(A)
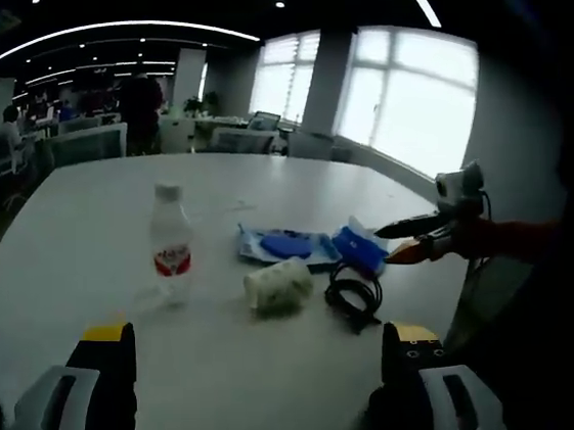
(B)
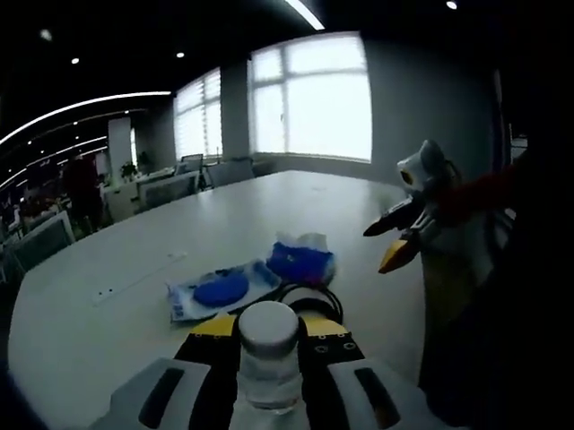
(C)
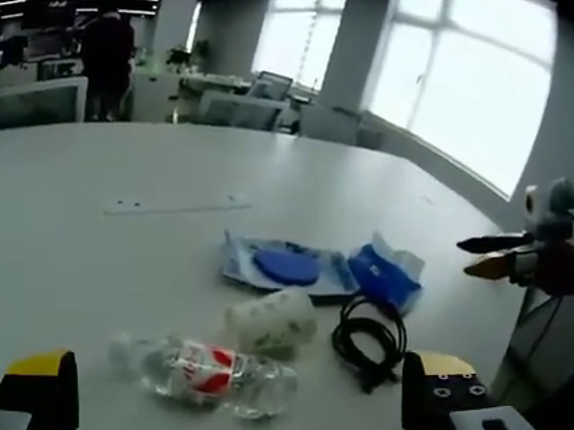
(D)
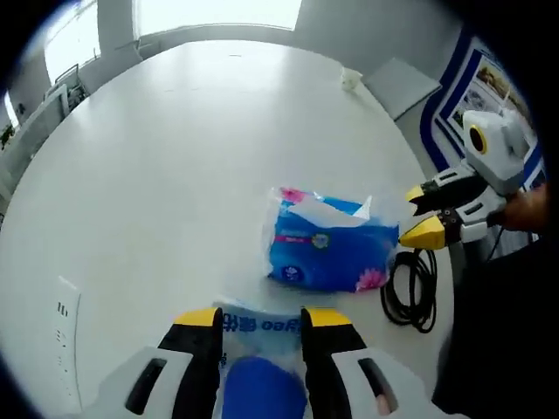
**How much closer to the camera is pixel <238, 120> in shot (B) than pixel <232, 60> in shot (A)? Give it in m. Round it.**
1.9 m.

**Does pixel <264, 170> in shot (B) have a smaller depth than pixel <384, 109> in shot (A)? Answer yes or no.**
No.

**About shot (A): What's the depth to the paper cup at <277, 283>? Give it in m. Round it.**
0.3 m.

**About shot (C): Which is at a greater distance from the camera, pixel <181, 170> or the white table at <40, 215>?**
Pixel <181, 170>.

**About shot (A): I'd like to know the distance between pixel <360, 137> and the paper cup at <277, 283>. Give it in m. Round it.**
2.9 m.

